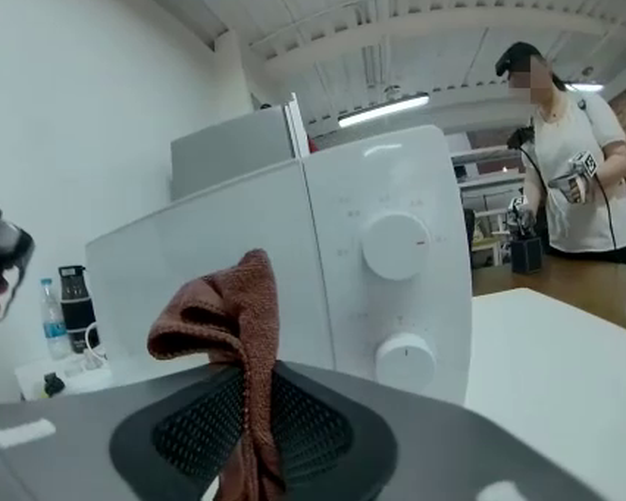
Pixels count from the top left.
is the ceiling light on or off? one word on
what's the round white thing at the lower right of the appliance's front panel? a control knob
what depth is the spot at pixel 203,102 at
(Unit: cm) About 120 centimetres
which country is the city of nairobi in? nairobi is in kenya.
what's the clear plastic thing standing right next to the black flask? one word bottle
Is the spot at pixel 344,113 out past 690 centimetres from the camera? Nope
i need the depth for the reddish-brown cloth @ 235,309
(Unit: cm) About 9 centimetres
